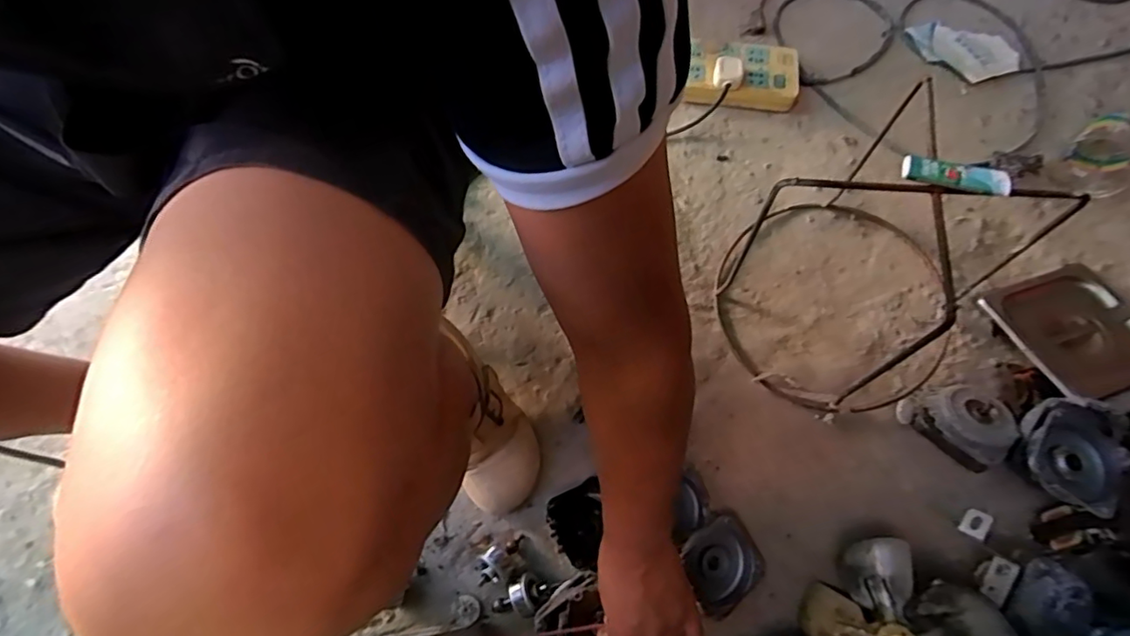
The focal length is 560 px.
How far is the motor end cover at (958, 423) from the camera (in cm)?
64.1
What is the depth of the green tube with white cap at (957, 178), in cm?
46.9
